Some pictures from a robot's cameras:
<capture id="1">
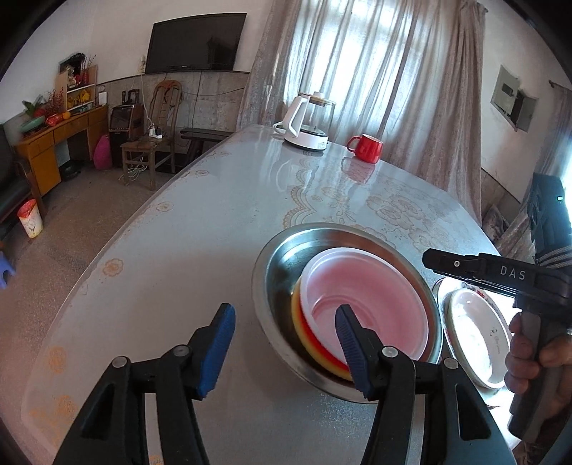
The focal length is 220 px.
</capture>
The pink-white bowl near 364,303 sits 20.0 centimeters from the camera.
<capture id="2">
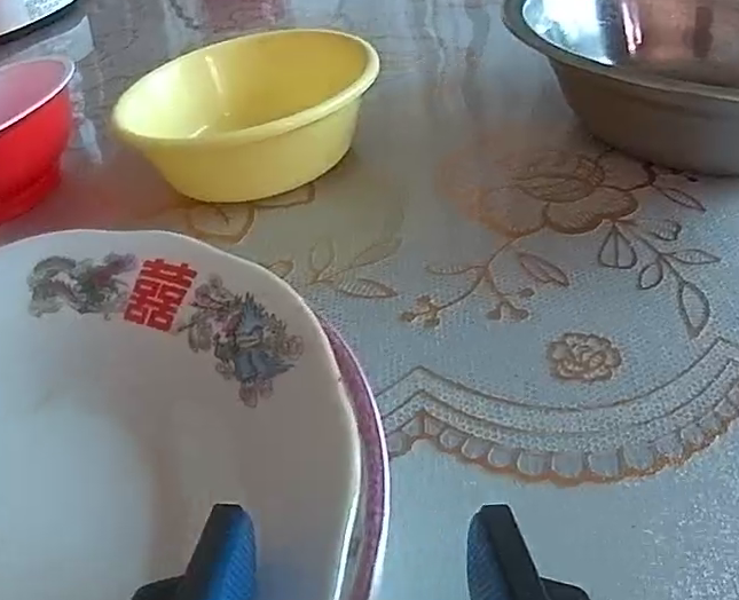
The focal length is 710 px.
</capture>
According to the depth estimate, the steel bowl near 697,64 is 30.8 centimeters from the camera.
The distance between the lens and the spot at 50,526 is 16.4 centimeters.
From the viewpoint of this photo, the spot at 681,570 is 14.6 centimeters away.
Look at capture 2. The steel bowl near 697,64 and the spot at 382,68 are 17.2 centimeters apart.
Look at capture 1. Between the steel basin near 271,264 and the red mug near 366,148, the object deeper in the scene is the red mug.
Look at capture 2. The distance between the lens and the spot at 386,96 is 35.3 centimeters.
